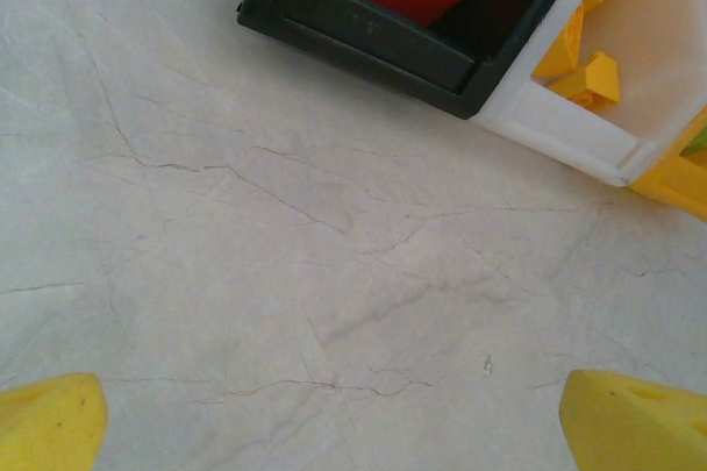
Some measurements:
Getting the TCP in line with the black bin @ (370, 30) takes 1.7 centimetres right and 6.1 centimetres up.
